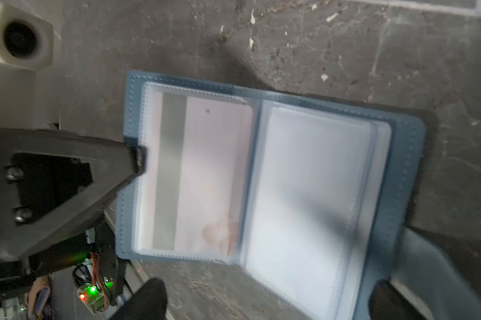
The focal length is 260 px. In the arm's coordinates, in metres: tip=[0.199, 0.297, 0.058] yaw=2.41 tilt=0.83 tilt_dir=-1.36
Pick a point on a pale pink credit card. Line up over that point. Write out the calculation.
Pale pink credit card: pixel (207, 167)
Where the gripper would land: (318, 256)
Gap right in the picture ~ -0.059 m
Gap up in the picture ~ 0.037 m
Picture right, in the arm's axes = (cos(yaw), sin(yaw)) = (cos(2.41), sin(2.41)) = (-0.744, 0.668)
Picture up, in the arm's axes = (-sin(yaw), cos(yaw)) = (-0.668, -0.744)
Move = gap right * picture right + gap up * picture up = -0.059 * (-0.744, 0.668) + 0.037 * (-0.668, -0.744) = (0.019, -0.067) m
Goal = tip + move = (0.199, 0.297) + (0.019, -0.067) = (0.218, 0.230) m
Distance to move = sqrt(0.019**2 + (-0.067)**2) = 0.070 m
Already lined up (within 0.02 m)? 0.070 >= 0.02, so no
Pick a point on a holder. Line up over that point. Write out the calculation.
Holder: pixel (407, 167)
Where the gripper would land: (318, 256)
Gap right in the picture ~ 0.036 m
Gap up in the picture ~ 0.042 m
Picture right, in the arm's axes = (cos(yaw), sin(yaw)) = (cos(2.41), sin(2.41)) = (-0.744, 0.668)
Picture up, in the arm's axes = (-sin(yaw), cos(yaw)) = (-0.668, -0.744)
Move = gap right * picture right + gap up * picture up = 0.036 * (-0.744, 0.668) + 0.042 * (-0.668, -0.744) = (-0.055, -0.007) m
Goal = tip + move = (0.199, 0.297) + (-0.055, -0.007) = (0.144, 0.290) m
Distance to move = sqrt((-0.055)**2 + (-0.007)**2) = 0.055 m
Already lined up (within 0.02 m)? 0.055 >= 0.02, so no
